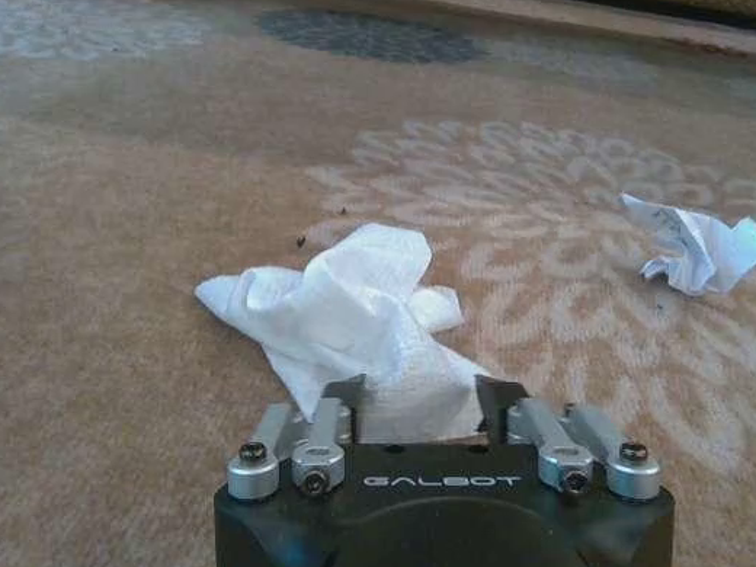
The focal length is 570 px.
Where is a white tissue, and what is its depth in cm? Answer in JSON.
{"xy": [713, 253], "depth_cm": 33.9}
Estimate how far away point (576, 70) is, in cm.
88.5
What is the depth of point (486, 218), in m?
0.403
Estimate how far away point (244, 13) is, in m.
0.914
